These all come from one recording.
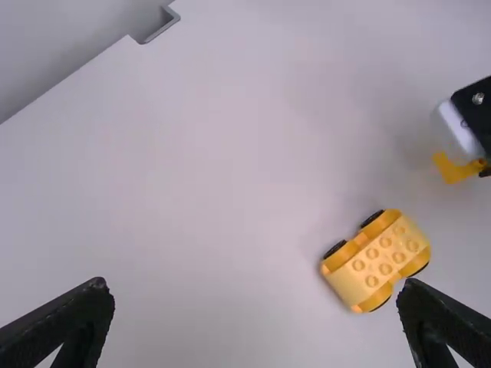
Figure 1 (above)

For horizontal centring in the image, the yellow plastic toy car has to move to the left.
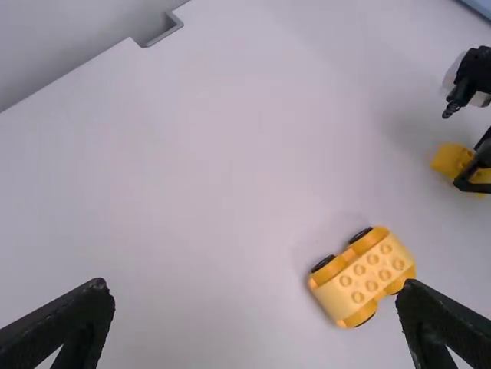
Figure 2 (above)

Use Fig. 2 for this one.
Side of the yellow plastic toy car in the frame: right.
